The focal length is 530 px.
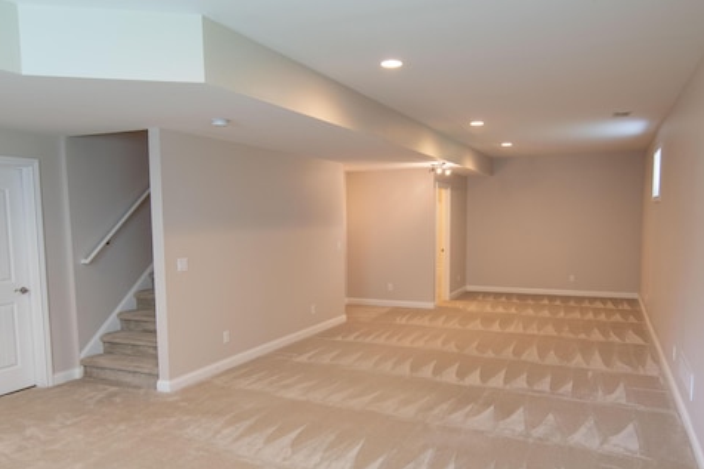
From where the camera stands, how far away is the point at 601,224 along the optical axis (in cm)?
938

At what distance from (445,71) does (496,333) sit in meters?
3.79

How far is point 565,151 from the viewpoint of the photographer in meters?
9.07

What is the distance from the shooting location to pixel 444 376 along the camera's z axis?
16.2 feet

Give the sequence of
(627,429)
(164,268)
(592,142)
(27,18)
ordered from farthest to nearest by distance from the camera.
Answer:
(592,142) → (164,268) → (627,429) → (27,18)

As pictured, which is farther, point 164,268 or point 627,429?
point 164,268

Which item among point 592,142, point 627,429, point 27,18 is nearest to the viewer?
point 27,18

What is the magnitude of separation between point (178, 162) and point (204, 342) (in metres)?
1.69

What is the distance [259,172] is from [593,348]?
421cm

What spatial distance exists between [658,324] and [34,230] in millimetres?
6262

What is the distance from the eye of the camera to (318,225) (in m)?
7.08

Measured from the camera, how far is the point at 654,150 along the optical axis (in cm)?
709

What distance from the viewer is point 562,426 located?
3669 mm

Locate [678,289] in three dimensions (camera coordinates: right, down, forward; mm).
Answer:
(2670, 448, 4204)

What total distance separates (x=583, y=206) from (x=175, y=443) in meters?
8.24

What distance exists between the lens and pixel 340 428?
376cm

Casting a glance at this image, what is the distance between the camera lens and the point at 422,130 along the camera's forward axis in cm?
632

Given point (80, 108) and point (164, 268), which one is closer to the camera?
point (80, 108)

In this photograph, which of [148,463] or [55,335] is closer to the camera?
[148,463]

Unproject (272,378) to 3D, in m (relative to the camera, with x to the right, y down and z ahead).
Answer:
(-0.74, 1.36, 4.99)

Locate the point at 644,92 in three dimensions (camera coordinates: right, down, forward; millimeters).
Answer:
(2605, -1260, 4698)

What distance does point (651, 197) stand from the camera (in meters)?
7.02

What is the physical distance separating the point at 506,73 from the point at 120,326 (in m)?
4.47
